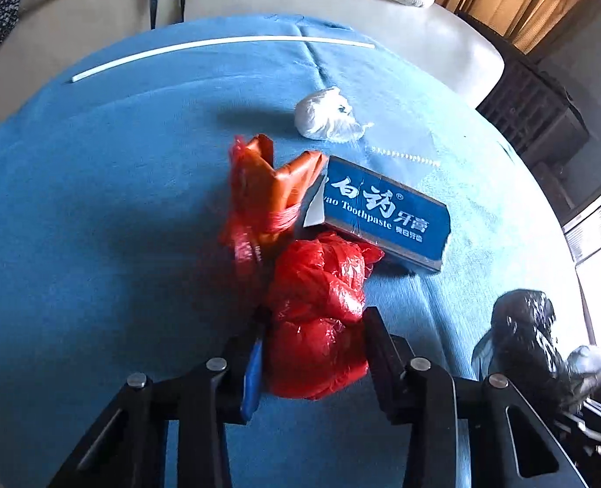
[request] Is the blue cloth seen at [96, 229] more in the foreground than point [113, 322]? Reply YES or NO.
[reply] NO.
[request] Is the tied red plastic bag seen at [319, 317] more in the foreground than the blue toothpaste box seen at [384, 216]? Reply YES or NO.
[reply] YES.
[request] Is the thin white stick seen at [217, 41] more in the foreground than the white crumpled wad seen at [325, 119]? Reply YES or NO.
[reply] NO.
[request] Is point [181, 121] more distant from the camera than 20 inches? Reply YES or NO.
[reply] NO.
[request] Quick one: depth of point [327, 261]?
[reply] Point [327, 261] sits about 11.9 centimetres away.
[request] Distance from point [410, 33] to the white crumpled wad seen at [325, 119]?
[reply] About 55.0 centimetres apart.
